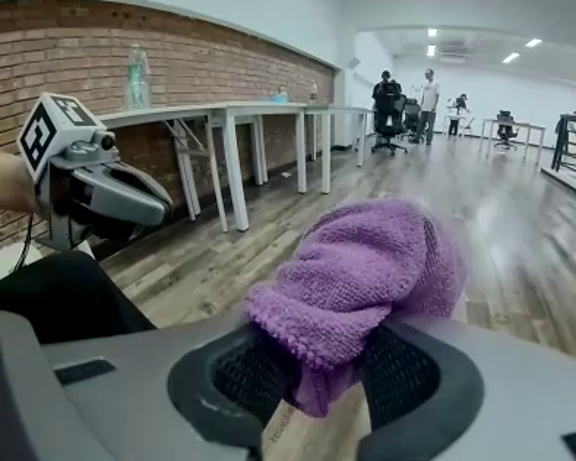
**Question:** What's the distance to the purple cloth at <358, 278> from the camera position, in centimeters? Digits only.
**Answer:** 7.3

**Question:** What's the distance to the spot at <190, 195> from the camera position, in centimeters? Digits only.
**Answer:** 151.2

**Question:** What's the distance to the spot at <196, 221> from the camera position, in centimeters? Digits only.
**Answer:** 155.5

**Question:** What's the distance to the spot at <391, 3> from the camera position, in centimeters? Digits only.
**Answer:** 202.3

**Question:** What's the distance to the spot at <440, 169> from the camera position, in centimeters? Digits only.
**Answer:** 233.2

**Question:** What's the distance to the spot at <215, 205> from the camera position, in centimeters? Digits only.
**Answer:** 177.9

